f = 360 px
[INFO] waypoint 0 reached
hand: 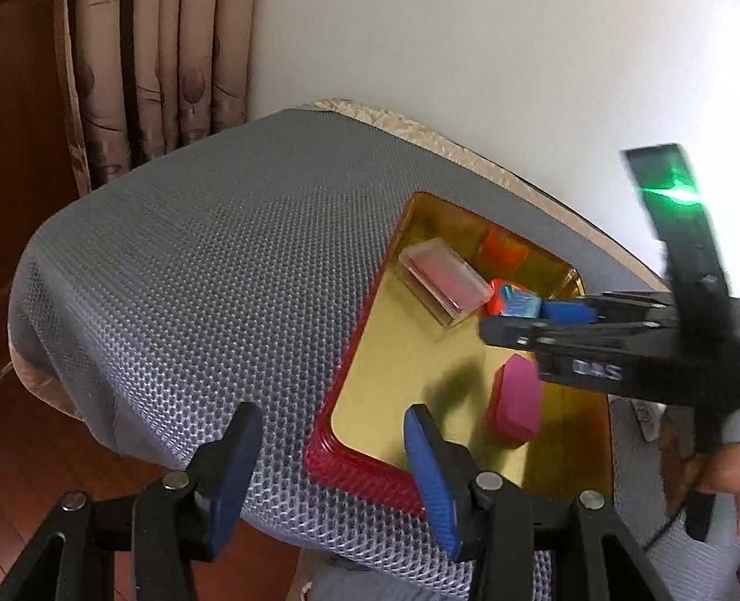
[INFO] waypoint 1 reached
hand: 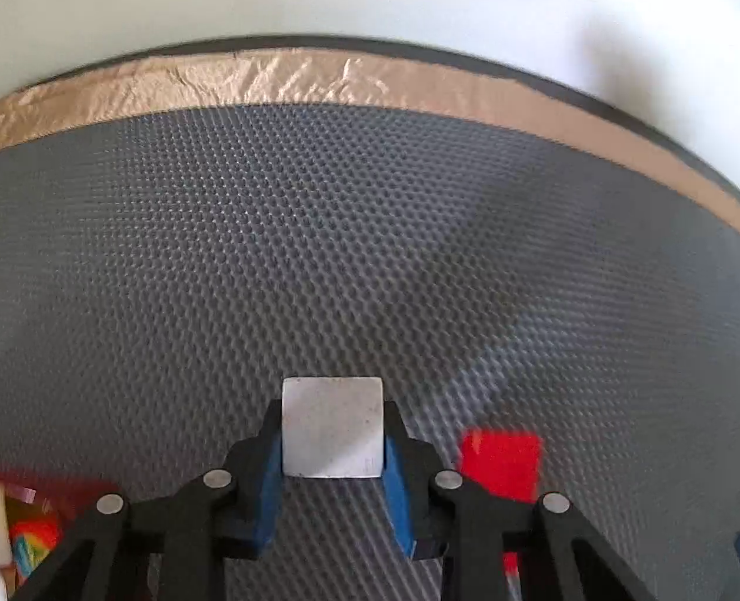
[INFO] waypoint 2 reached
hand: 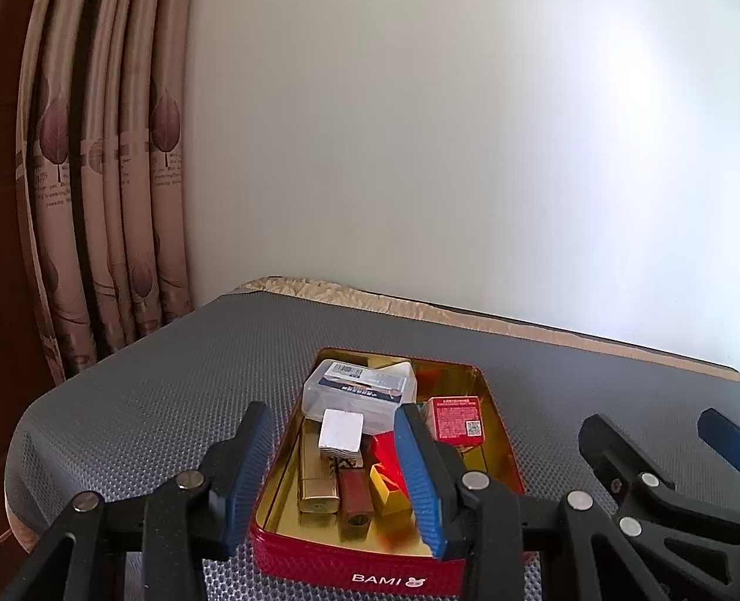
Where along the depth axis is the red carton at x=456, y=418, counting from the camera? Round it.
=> around 30 centimetres
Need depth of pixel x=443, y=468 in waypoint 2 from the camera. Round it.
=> around 8 centimetres
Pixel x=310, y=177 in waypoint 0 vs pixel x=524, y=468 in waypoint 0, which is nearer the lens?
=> pixel x=524, y=468 in waypoint 0
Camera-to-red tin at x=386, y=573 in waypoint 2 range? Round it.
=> around 17 centimetres
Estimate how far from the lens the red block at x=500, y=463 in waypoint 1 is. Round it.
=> around 13 centimetres
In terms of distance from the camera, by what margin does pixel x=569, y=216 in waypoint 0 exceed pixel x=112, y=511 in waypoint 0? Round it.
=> around 44 centimetres
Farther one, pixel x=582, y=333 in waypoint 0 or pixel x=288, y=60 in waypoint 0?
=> pixel x=288, y=60 in waypoint 0
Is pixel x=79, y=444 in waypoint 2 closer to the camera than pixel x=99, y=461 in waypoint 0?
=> yep
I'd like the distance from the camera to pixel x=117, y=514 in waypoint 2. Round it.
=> around 6 centimetres
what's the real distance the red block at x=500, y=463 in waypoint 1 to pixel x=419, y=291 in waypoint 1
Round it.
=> around 8 centimetres
